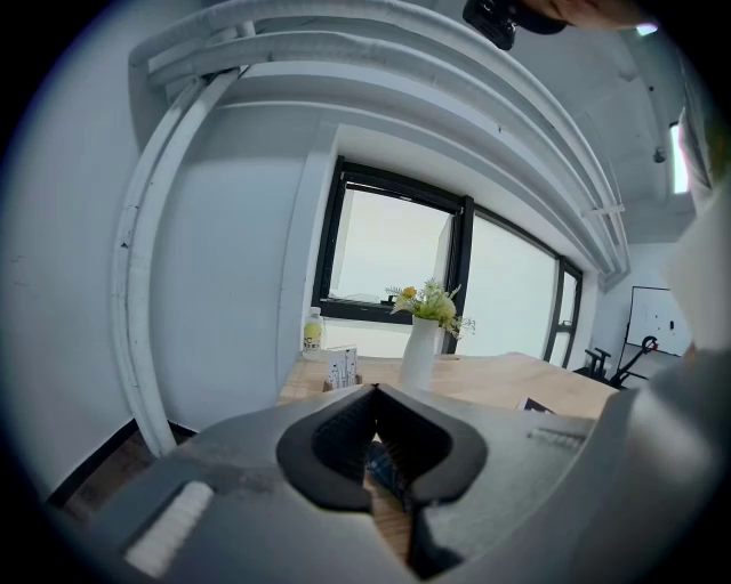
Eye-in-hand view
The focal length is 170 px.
Operator: depth from camera for the point at (288, 330)
(Unit: cm)
Robot: Approx. 62.8 cm
Operator: How far back is the point at (239, 208) relative to the point at (351, 355), as seen by the camera? (Unit: cm)
Robot: Approx. 14.5 cm
Operator: What's the depth to the point at (403, 260)? (Unit: cm)
Robot: Approx. 105.6 cm
Operator: 30 cm: is the point at (221, 318) farther than that from the camera?
Robot: Yes
Operator: I'd like the distance from the camera to the point at (473, 227). (Unit: cm)
Robot: Approx. 109.7 cm
